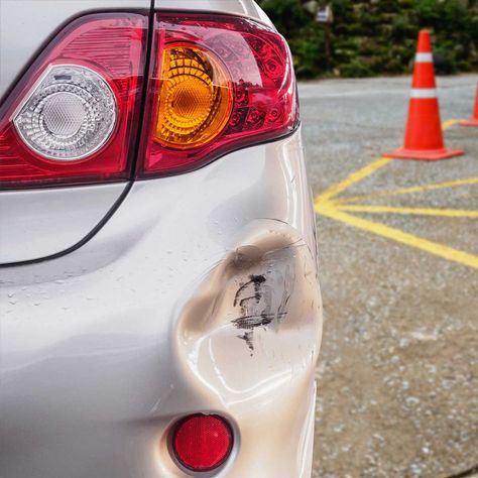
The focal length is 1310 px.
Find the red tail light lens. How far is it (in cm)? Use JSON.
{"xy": [215, 90], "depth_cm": 163.0}
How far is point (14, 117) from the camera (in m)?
1.567
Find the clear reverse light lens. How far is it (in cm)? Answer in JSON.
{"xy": [68, 114], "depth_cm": 156.1}
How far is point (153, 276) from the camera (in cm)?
154.2
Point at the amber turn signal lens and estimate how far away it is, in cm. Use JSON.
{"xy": [192, 98], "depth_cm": 161.9}
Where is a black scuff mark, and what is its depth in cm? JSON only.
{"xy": [256, 308], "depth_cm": 161.2}
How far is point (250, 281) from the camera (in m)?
1.608
